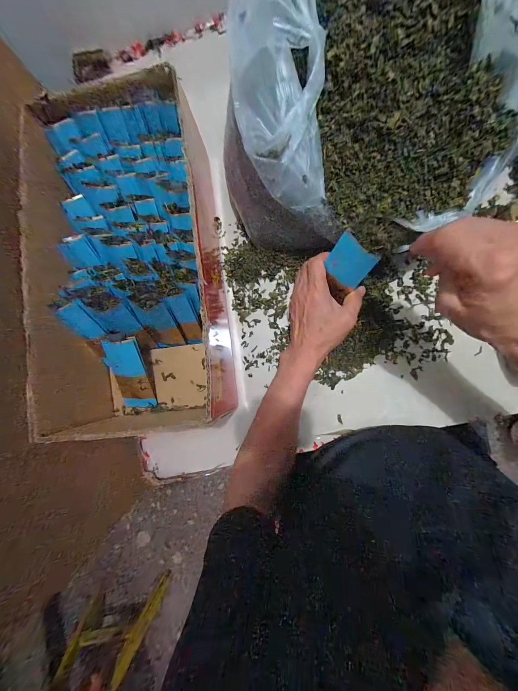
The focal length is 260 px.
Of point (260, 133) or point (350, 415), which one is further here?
point (350, 415)

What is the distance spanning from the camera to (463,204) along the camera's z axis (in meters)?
0.312

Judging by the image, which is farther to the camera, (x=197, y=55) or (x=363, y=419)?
(x=197, y=55)

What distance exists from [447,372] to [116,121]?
0.593 metres

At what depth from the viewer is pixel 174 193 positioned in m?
0.349

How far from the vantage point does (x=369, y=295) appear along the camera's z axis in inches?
15.68

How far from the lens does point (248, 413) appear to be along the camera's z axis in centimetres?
41.6

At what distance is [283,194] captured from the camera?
0.322m

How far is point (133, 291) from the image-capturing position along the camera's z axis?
33.5 centimetres

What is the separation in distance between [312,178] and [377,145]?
10.0cm

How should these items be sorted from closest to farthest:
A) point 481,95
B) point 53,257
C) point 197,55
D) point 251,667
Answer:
point 251,667, point 481,95, point 53,257, point 197,55

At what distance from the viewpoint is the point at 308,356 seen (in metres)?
0.341

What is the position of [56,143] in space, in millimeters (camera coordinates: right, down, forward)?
(-300, -298, 382)

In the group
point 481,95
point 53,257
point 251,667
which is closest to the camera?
point 251,667

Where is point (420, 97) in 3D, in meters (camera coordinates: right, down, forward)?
(0.194, -0.297, 0.310)

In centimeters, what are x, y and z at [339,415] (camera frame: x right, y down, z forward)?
(12.5, 10.8, 40.0)

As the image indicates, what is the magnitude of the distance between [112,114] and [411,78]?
1.274ft

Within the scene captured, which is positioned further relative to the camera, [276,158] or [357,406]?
[357,406]

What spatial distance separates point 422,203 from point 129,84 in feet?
1.353

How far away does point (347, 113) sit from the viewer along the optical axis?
30.4 centimetres

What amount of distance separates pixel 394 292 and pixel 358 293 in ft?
0.310

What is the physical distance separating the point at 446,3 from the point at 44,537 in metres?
0.730

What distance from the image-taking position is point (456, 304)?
0.691ft
